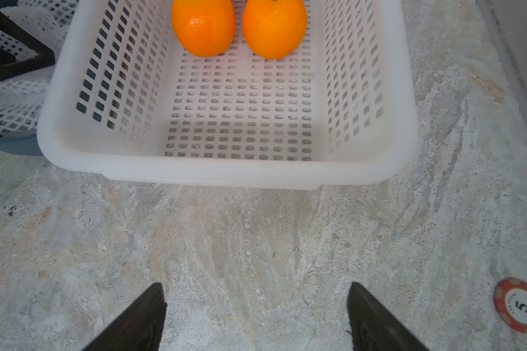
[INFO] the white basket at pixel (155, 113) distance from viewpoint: 26.1 centimetres
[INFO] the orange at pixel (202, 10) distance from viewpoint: 24.1 centimetres
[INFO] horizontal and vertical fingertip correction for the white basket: 11.9 centimetres left and 2.4 centimetres up
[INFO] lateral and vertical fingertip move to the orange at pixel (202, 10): 5.8 centimetres left and 12.3 centimetres up
